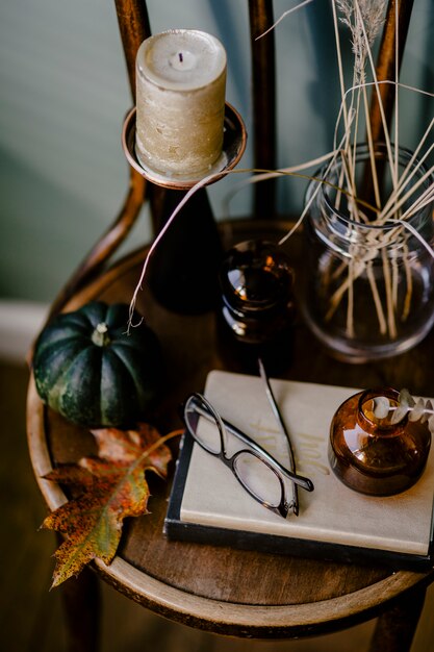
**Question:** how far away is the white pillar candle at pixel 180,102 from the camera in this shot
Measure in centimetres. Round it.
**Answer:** 79 cm.

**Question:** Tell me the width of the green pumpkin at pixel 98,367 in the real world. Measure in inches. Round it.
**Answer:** 4 in.

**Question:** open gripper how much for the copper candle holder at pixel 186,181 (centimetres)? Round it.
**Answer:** 10 cm.

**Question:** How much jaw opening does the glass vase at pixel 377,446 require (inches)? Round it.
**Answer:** 3 in.

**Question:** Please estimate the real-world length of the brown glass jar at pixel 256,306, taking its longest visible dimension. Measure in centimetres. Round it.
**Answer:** 11 cm.

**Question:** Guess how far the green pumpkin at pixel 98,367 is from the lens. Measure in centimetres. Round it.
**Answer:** 92 cm.

